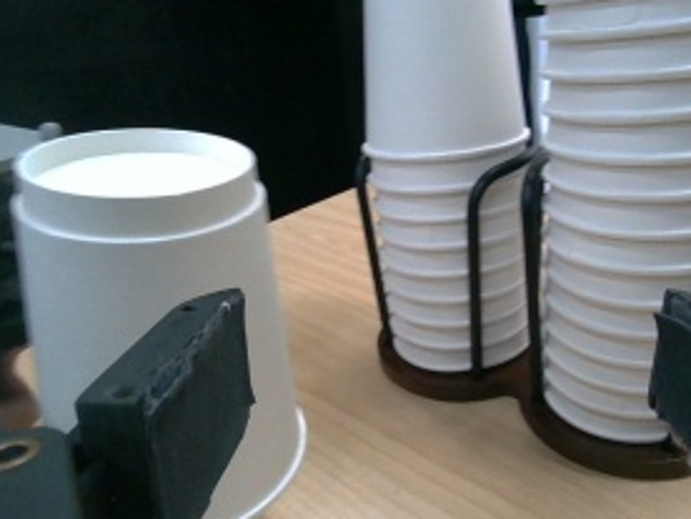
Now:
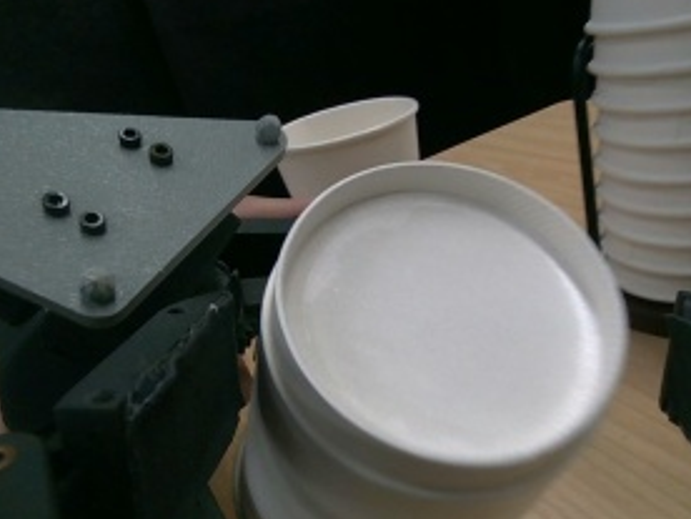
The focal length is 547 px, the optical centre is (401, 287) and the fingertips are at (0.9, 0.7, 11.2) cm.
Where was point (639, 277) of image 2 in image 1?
[417, 350]
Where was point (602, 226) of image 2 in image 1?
[389, 307]
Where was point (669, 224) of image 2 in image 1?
[434, 308]
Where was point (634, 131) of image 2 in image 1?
[402, 234]
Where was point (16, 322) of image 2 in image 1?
out of view
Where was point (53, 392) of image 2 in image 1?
out of view
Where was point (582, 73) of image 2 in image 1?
[363, 181]
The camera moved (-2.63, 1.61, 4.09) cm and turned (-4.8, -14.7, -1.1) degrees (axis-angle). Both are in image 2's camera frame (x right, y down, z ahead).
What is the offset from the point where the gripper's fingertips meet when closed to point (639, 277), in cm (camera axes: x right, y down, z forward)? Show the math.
Same point in image 1: (417, 350)
Lens distortion: small
Without the rotation = (417, 350) rotated by (4.8, 14.7, 1.1) degrees = (560, 307)
Parallax in x = 560 − 639 = -79 px
Pixels from centre = 560 − 401 = 159 px
Depth = (focal length × move right − pixels from centre × move ahead) ÷ parallax = (547 × (-2.63) − 159 × 4.09) ÷ (-79) = (-1438.61 − 650.31) ÷ (-79) = -2088.92 ÷ (-79) = 26.4 cm
Right of the camera = (x − centre x) × depth ÷ focal length = (639 − 401) × 26.4 ÷ 547 = 11.5 cm
Down from the camera = (y − centre y) × depth ÷ focal length = (277 − 287) × 26.4 ÷ 547 = -0.5 cm
Offset = (right, down, depth) − fingertips = (11.5, -0.5, 26.4) − (0.9, 0.7, 11.2) = (10.6, -1.2, 15.2) cm
Would the fingertips close on that exact spot? no
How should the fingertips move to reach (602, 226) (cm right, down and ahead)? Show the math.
Same point in image 1: (389, 307)
Lens distortion: small
Without the rotation = (389, 307) rotated by (4.8, 14.7, 1.1) degrees = (532, 262)
Parallax in x = 532 − 602 = -70 px
Pixels from centre = 532 − 401 = 131 px
Depth = (focal length × move right − pixels from centre × move ahead) ÷ parallax = (547 × (-2.63) − 131 × 4.09) ÷ (-70) = (-1438.61 − 535.79) ÷ (-70) = -1974.4 ÷ (-70) = 28.2 cm
Right of the camera = (x − centre x) × depth ÷ focal length = (602 − 401) × 28.2 ÷ 547 = 10.4 cm
Down from the camera = (y − centre y) × depth ÷ focal length = (226 − 287) × 28.2 ÷ 547 = -3.1 cm
Offset = (right, down, depth) − fingertips = (10.4, -3.1, 28.2) − (0.9, 0.7, 11.2) = (9.5, -3.8, 17.0) cm
Would the fingertips close on that exact spot? no
